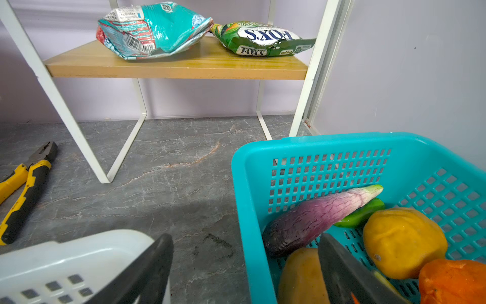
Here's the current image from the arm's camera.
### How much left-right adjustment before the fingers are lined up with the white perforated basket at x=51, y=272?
Left by 112 millimetres.

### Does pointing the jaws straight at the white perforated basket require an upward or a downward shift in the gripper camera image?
Down.

